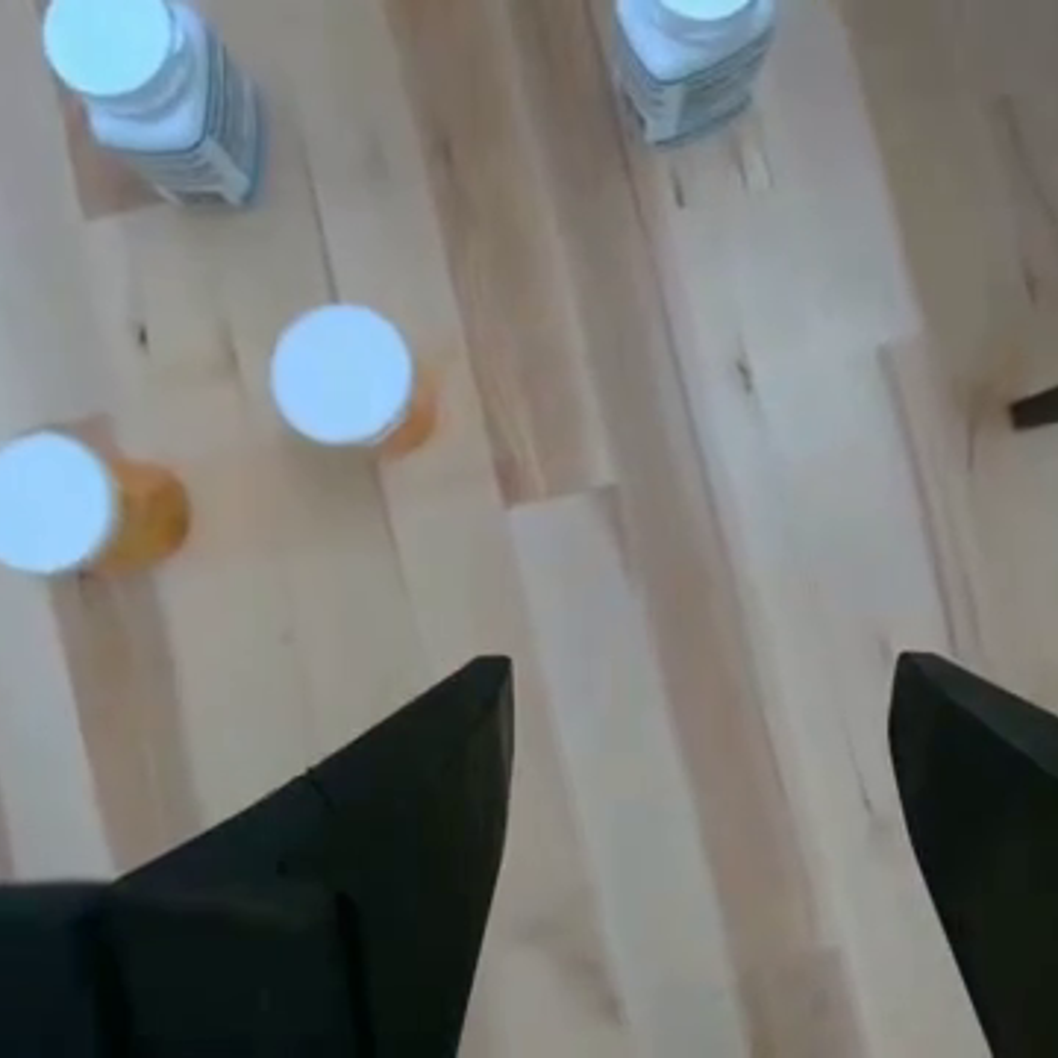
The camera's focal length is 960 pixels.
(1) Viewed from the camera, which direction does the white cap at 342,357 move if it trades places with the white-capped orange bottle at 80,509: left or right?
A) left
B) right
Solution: A)
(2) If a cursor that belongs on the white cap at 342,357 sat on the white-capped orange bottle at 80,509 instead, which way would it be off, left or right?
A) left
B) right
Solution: A)
